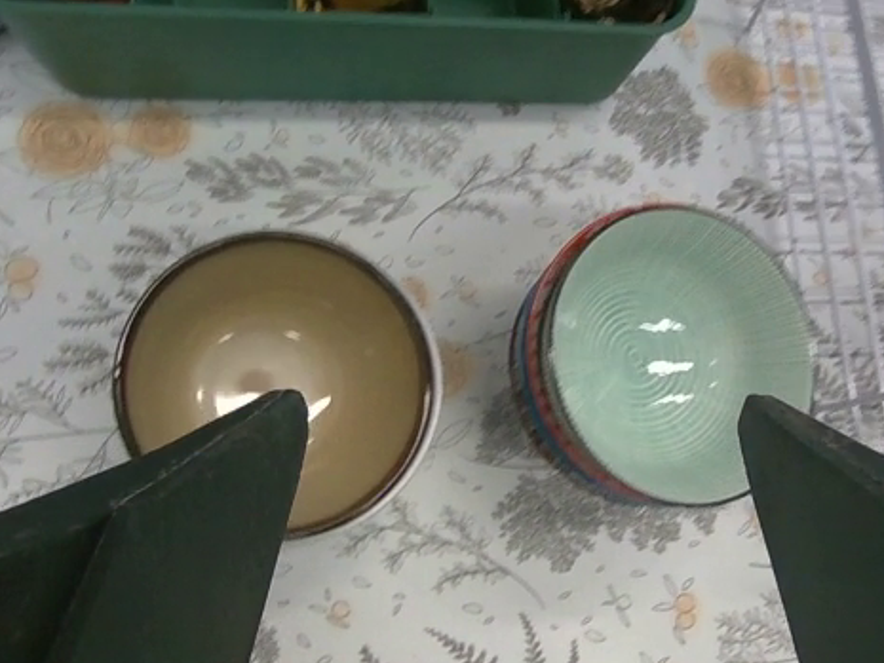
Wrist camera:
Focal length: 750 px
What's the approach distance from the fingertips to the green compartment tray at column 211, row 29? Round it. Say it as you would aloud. eight inches
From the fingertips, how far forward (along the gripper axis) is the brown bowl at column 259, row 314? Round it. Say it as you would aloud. four inches
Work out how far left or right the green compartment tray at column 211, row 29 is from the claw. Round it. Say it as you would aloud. five inches to the left
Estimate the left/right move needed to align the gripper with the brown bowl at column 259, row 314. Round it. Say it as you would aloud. four inches to the left
